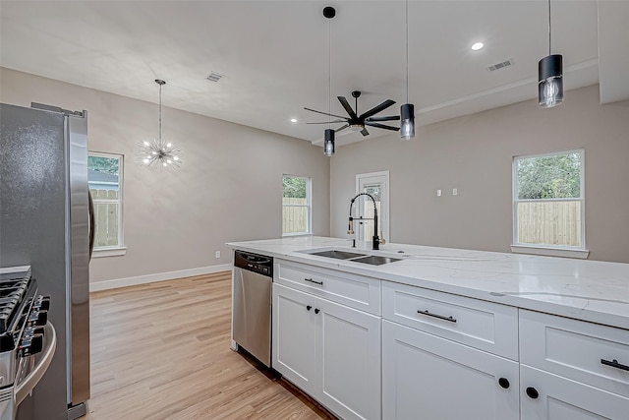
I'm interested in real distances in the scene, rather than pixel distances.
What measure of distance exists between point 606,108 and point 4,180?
5.83 meters

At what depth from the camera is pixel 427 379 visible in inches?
47.8

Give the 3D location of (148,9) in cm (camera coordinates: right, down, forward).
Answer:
(-145, -176, 253)

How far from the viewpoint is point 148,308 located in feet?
11.4

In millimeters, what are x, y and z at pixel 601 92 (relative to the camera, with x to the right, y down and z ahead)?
(3427, -1394, 3443)

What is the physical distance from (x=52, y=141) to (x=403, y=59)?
3332 millimetres

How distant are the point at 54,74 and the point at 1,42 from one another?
0.68 meters

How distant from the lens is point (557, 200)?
4.16 m

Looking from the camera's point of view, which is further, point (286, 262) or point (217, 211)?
point (217, 211)

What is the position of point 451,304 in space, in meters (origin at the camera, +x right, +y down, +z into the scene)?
(0.54, 0.37, 1.14)

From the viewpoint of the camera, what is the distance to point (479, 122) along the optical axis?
4863 mm

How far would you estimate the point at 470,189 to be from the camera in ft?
16.2

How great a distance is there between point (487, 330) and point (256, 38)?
315 centimetres

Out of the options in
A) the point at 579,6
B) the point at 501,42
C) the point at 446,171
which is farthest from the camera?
the point at 446,171

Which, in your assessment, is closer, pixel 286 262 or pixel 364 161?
pixel 286 262

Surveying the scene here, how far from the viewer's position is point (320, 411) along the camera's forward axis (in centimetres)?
172

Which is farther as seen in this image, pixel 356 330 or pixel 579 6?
pixel 579 6

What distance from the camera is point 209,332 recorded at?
281 centimetres

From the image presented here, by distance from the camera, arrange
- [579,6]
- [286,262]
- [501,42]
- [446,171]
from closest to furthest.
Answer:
1. [286,262]
2. [579,6]
3. [501,42]
4. [446,171]

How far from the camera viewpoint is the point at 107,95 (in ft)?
13.9

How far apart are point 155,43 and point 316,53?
1702 millimetres

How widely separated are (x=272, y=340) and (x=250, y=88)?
341cm

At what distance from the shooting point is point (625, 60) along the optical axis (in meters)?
2.79
